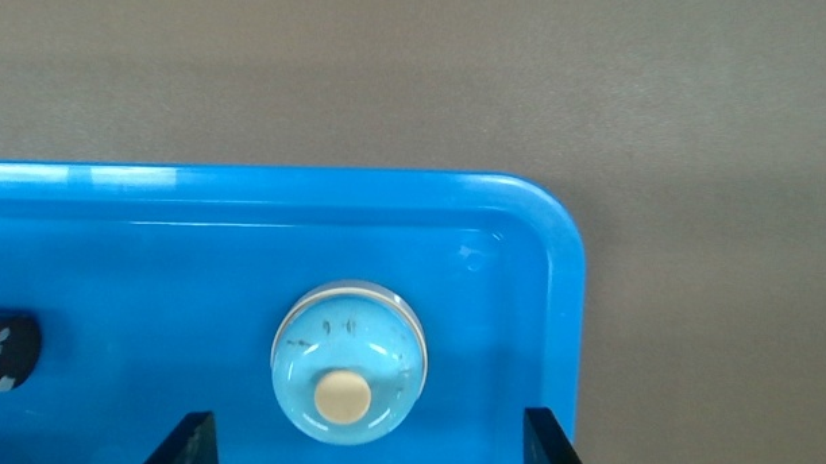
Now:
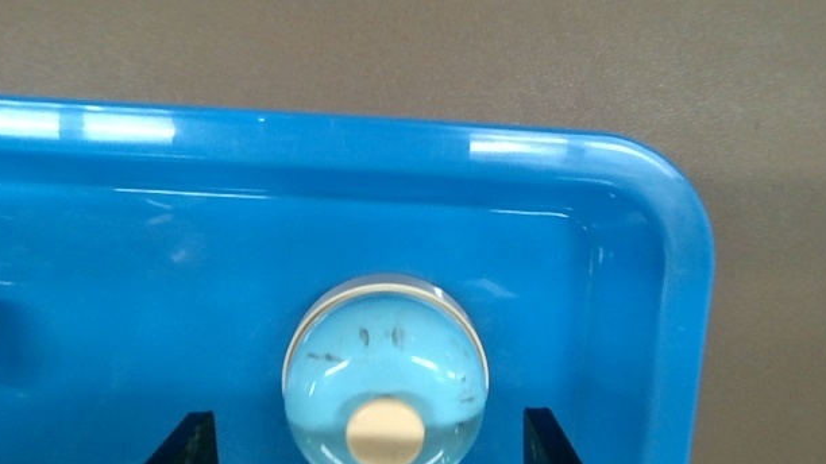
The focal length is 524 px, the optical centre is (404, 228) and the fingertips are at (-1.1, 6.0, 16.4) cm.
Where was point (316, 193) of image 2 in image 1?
[291, 220]
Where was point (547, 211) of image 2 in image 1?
[468, 227]
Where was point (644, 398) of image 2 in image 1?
[538, 362]
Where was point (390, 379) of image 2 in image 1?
[346, 357]
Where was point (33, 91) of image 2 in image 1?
[75, 149]
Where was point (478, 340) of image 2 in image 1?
[417, 327]
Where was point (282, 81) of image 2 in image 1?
[265, 135]
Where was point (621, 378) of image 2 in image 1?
[524, 349]
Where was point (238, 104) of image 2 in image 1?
[225, 158]
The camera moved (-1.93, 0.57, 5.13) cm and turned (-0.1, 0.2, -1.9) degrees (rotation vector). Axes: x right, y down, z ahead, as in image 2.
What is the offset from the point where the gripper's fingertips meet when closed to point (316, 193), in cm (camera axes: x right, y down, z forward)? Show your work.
Match in image 1: (291, 220)
Lens distortion: small
Corrected for the turn = (291, 220) rotated by (0.1, -0.2, 1.9) degrees = (289, 215)
Parallax in x = 289 - 316 = -27 px
Pixels from centre = 289 - 404 = -115 px
Depth = (focal length × move right - pixels from centre × move ahead) / parallax = (524 × (-1.93) - (-115) × 5.13) / (-27) = (-1011.32 - (-589.95)) / (-27) = -421.37 / (-27) = 15.6 cm
Right of the camera = (x - centre x) × depth / focal length = (316 - 404) × 15.6 / 524 = -2.6 cm
Down from the camera = (y - centre y) × depth / focal length = (193 - 228) × 15.6 / 524 = -1.0 cm
Offset = (right, down, depth) - fingertips = (-2.6, -1.0, 15.6) - (-1.1, 6.0, 16.4) = (-1.5, -7.0, -0.8) cm
Is that point where the fingertips would close? no
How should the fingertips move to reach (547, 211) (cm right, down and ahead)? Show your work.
Match in image 1: (468, 227)
Lens distortion: small
Corrected for the turn = (468, 227) rotated by (0.1, -0.2, 1.9) degrees = (466, 228)
Parallax in x = 466 - 547 = -81 px
Pixels from centre = 466 - 404 = 62 px
Depth = (focal length × move right - pixels from centre × move ahead) / parallax = (524 × (-1.93) - 62 × 5.13) / (-81) = (-1011.32 - 318.06) / (-81) = -1329.38 / (-81) = 16.4 cm
Right of the camera = (x - centre x) × depth / focal length = (547 - 404) × 16.4 / 524 = 4.5 cm
Down from the camera = (y - centre y) × depth / focal length = (211 - 228) × 16.4 / 524 = -0.5 cm
Offset = (right, down, depth) - fingertips = (4.5, -0.5, 16.4) - (-1.1, 6.0, 16.4) = (5.6, -6.5, 0.0) cm
Is that point where the fingertips would close? no
